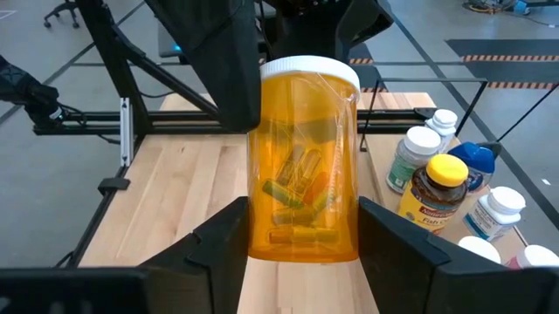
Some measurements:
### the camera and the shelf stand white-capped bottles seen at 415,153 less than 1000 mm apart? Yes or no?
yes

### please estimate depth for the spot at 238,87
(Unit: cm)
approximately 9.6 cm

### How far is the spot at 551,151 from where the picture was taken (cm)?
approximately 184.5 cm

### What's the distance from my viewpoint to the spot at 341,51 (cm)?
approximately 14.2 cm

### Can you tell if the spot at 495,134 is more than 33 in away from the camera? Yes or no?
yes

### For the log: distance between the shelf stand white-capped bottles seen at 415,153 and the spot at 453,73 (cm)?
approximately 275.5 cm

